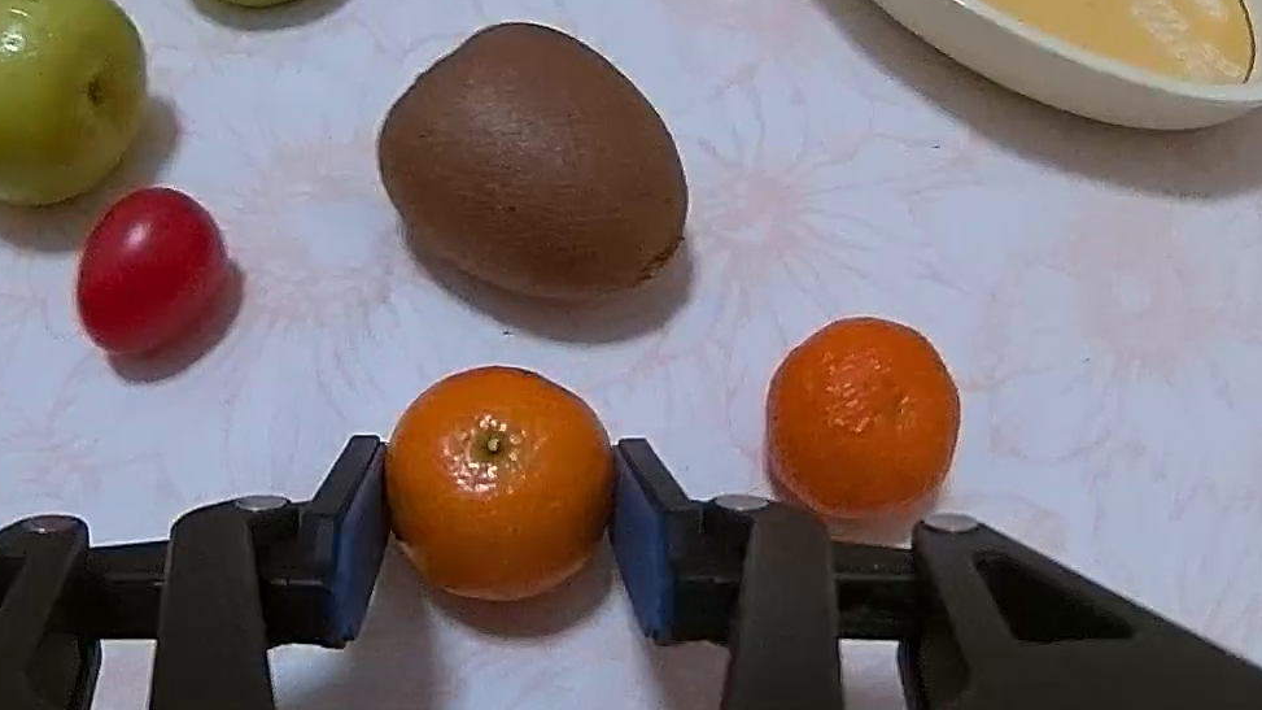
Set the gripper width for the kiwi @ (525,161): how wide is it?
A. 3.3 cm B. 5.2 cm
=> B
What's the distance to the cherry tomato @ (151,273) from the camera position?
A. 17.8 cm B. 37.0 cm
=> A
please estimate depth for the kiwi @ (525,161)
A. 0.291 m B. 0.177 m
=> B
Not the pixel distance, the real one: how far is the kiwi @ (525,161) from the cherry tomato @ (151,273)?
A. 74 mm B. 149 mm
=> A
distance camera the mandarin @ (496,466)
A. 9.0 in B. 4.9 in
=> B
